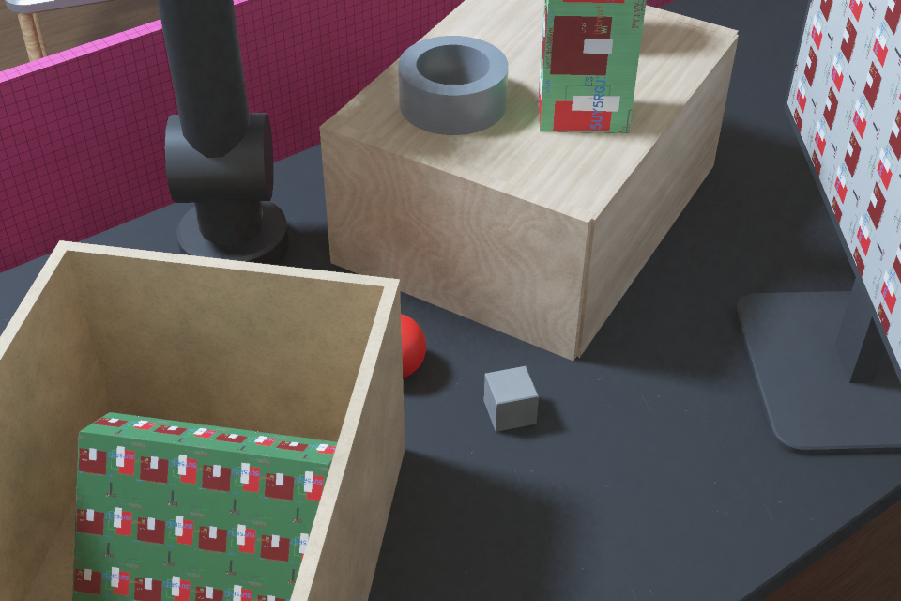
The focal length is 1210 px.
Along the viewing direction, how far away is pixel x=822, y=167? (in mm)
1250
Please report the distance between the lens and pixel x=591, y=54. (in mm)
1165
Camera distance of the cube at x=511, y=398? (in mm)
1154
Which is at less depth: pixel x=188, y=388 or pixel x=676, y=223?
pixel x=188, y=388
